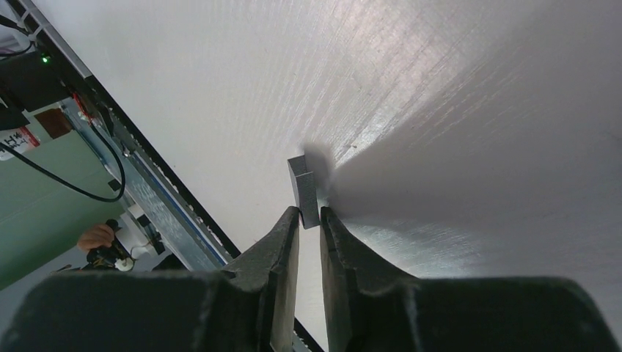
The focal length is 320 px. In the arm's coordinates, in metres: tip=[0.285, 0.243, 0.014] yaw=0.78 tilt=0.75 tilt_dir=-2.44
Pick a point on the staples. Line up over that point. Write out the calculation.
Staples: at (303, 188)
Spot straight below the gripper: (317, 206)
Error right in the image ≈ -0.002 m
Error up in the image ≈ 0.018 m
Image right, in the arm's axes = (cos(yaw), sin(yaw)) = (cos(0.78), sin(0.78)) = (0.711, 0.703)
Image up, in the arm's axes = (-sin(yaw), cos(yaw)) = (-0.703, 0.711)
Move = error right · image right + error up · image up = -0.002 · (0.711, 0.703) + 0.018 · (-0.703, 0.711) = (-0.014, 0.011) m
New position = tip + move = (0.285, 0.243) + (-0.014, 0.011) = (0.271, 0.254) m
Distance to move = √((-0.014)² + 0.011²) = 0.018 m
Lined up before moving (within 0.02 m)? 0.018 < 0.02, so yes
